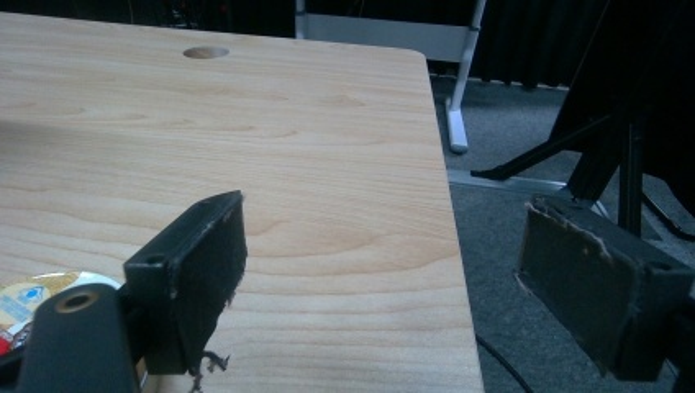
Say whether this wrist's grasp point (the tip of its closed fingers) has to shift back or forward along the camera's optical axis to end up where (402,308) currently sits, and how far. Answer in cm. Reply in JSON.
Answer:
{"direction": "forward", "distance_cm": 3.8}

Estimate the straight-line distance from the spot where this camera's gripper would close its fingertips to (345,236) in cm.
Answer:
7.2

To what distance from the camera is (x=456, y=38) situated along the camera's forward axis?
141.0cm

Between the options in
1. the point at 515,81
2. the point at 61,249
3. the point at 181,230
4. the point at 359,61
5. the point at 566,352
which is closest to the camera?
the point at 181,230

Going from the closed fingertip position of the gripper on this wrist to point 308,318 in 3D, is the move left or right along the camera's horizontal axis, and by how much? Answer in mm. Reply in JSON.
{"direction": "left", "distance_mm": 24}

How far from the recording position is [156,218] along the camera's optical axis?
0.603 feet

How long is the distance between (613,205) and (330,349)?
1.353 meters

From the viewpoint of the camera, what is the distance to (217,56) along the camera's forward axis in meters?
0.390

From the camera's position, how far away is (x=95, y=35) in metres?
0.427

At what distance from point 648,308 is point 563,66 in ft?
7.423

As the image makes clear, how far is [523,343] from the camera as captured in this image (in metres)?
0.777

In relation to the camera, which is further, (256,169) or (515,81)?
(515,81)

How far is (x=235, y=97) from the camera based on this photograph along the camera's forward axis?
308mm

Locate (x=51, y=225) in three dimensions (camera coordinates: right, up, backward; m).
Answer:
(-0.147, -0.015, -0.176)

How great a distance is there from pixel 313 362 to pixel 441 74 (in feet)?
6.891

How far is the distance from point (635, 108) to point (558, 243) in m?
1.052

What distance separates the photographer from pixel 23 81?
0.308 meters

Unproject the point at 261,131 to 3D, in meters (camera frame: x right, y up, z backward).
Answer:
(-0.063, 0.047, -0.262)

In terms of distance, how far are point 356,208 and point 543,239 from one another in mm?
122

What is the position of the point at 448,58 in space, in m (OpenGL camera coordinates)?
(0.416, 0.566, -1.457)

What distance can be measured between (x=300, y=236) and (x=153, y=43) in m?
0.369

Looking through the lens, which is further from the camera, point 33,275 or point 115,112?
point 115,112

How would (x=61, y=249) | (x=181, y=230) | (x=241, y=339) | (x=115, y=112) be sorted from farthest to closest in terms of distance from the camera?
(x=115, y=112) → (x=61, y=249) → (x=241, y=339) → (x=181, y=230)

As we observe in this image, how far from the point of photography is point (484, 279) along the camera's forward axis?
0.913 metres

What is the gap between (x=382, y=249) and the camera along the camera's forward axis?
17.6 cm

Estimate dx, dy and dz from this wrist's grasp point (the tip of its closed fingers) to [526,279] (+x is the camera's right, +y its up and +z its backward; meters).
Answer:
(0.037, -0.015, 0.022)

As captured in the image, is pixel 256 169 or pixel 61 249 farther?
pixel 256 169
